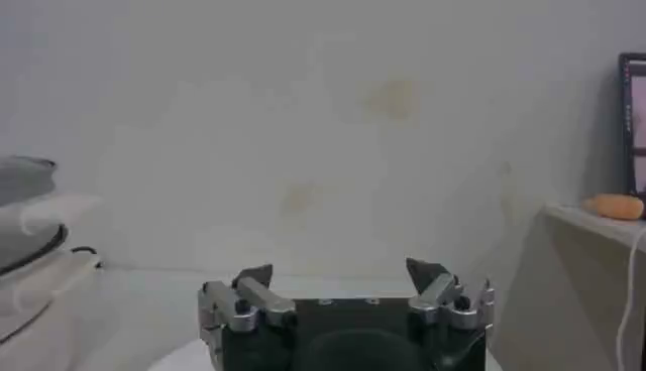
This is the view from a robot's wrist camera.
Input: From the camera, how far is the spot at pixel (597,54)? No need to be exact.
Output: roughly 56 centimeters
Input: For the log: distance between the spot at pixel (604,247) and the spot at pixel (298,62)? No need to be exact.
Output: roughly 66 centimeters
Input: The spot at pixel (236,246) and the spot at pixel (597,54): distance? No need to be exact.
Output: roughly 71 centimeters
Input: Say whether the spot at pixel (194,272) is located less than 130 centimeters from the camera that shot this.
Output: yes
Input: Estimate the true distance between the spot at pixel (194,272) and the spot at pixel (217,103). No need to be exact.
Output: roughly 30 centimeters
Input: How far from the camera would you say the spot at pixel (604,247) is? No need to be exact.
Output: roughly 61 centimeters
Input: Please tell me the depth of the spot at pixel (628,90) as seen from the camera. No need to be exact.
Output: roughly 55 centimeters
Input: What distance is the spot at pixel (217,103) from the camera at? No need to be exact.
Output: roughly 55 centimeters
